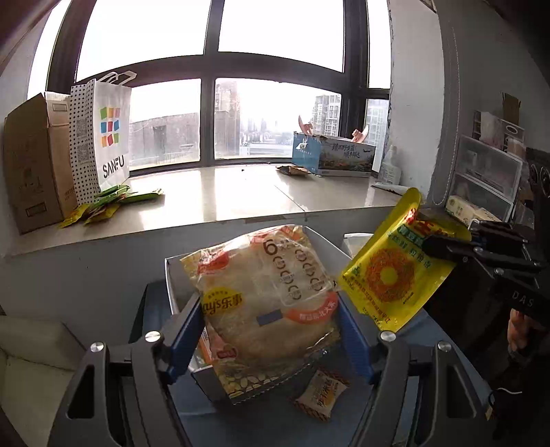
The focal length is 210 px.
[INFO] the pouch located at (x=388, y=272) depth from viewpoint (millimeters): 162
[INFO] est. distance the point at (x=294, y=350) to the small snack packet located at (x=321, y=395) (millimeters): 223
[INFO] camera-to-point at (x=304, y=404) distance (millimeters): 224
[INFO] more distant of the point at (x=250, y=61) / the small snack packet located at (x=321, y=395): point at (x=250, y=61)
[INFO] front-most of the point at (x=224, y=405), the point at (x=281, y=259): point at (x=281, y=259)
[INFO] distance from camera to the point at (x=133, y=139) (millimeters): 704
[INFO] 3D distance between the pouch located at (x=388, y=272) and the point at (x=133, y=139) (millimeters): 998
